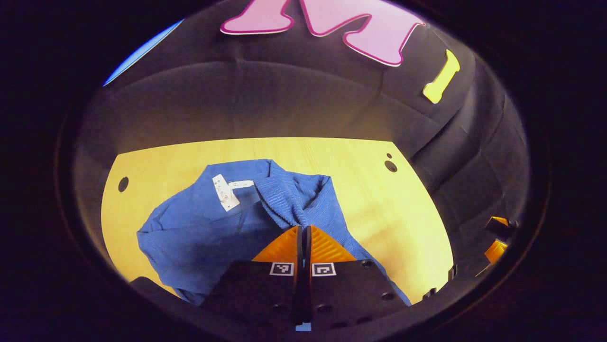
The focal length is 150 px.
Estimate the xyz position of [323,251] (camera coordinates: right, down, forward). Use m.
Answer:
(0.014, 0.062, 0.095)

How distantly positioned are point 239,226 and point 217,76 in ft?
0.99

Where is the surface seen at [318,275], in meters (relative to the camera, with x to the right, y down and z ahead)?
(0.008, 0.061, 0.064)

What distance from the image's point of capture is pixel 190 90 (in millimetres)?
185

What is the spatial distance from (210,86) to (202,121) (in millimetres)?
106

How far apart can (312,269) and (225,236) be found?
0.21 meters

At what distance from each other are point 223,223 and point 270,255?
185 mm

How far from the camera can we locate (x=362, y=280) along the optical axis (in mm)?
56

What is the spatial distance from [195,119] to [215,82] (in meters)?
0.12

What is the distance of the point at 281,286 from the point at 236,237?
0.20 meters

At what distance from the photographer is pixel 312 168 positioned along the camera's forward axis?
396mm

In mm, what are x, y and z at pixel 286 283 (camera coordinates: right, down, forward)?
(-9, 61, 57)

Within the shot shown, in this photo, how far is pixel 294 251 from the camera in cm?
9.6

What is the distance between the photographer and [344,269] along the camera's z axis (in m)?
0.07

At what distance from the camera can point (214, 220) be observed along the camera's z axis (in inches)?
9.00

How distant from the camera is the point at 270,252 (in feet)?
0.31

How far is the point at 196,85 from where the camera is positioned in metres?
0.18

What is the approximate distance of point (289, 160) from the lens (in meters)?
0.39
